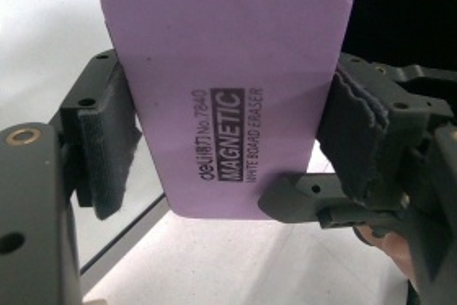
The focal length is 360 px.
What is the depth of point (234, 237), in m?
0.26
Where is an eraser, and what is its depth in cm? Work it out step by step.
Pixel: (227, 69)
Edges: (123, 66), (335, 66)
Span in the image = 335 - 123 = 212 px
True span ≈ 5.5 cm
Distance = focal length · true span / span in the image = 360 · 5.5 / 212 = 9.3 cm
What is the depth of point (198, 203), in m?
0.14
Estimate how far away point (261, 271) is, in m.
0.25
